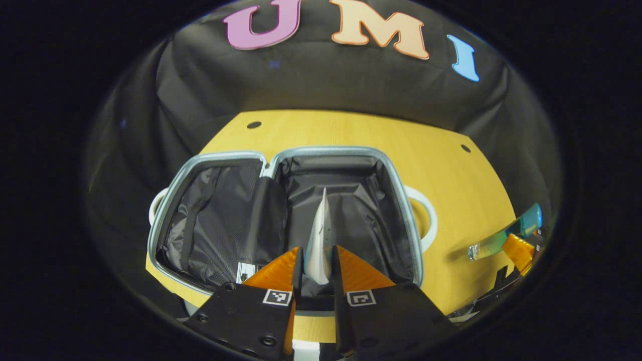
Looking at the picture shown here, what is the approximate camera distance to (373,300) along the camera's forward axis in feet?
0.178

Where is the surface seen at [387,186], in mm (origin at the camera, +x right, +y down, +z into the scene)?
(120, 8, 268)

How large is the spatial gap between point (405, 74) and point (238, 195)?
634mm

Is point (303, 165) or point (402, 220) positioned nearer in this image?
point (402, 220)

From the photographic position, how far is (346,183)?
322 millimetres

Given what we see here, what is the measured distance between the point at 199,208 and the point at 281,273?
0.252 m

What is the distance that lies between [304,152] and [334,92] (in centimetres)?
35.4

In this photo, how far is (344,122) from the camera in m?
0.519

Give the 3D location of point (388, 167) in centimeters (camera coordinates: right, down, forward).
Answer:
(12.5, -3.2, 27.4)

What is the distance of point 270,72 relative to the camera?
40.4 centimetres

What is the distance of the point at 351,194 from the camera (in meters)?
0.310

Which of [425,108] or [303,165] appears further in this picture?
[425,108]

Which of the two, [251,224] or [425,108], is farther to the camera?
[425,108]

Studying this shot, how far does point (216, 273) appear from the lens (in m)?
0.169

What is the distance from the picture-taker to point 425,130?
52.0 centimetres

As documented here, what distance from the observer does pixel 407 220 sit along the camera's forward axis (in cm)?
20.4

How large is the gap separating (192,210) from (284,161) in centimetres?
22.0

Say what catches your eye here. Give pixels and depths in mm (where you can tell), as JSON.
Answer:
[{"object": "bottle", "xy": [491, 245]}, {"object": "flat white tube", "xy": [321, 240], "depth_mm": 109}, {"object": "open suitcase", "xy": [346, 153], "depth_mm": 303}]
